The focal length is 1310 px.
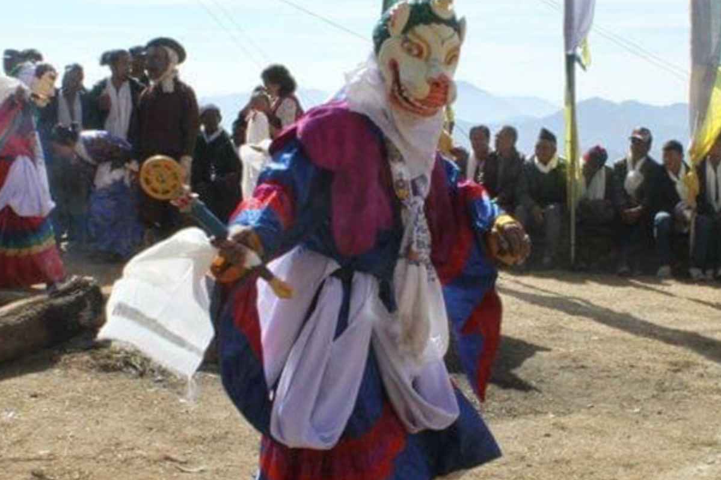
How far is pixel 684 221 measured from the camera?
498 inches

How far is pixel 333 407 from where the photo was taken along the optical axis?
397 cm

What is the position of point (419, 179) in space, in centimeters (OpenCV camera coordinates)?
(19, -20, 431)

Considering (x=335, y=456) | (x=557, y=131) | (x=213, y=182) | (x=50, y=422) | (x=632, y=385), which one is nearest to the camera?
(x=335, y=456)

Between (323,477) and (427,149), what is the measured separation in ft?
3.63

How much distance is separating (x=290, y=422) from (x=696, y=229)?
918 centimetres

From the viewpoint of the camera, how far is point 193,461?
5860 mm

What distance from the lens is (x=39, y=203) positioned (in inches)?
376

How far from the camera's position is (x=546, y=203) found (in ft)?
43.4

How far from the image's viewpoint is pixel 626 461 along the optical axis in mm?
5982

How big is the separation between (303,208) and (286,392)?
1.87 ft

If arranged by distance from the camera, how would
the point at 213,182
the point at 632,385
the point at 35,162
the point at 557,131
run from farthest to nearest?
the point at 557,131
the point at 213,182
the point at 35,162
the point at 632,385

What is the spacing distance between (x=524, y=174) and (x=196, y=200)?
9855mm

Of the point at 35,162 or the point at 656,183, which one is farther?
the point at 656,183

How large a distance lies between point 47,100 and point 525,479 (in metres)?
5.51

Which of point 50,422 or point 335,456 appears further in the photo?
point 50,422

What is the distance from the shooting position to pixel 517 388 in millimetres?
7288

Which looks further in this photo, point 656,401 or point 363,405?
point 656,401

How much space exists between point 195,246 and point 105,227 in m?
8.24

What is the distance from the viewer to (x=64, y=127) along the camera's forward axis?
33.6 feet

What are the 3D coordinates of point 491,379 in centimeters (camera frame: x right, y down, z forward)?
(75, 80, 747)

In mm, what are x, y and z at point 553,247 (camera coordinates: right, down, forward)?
(1913, 78, 12938)

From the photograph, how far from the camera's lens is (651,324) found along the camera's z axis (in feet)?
31.7
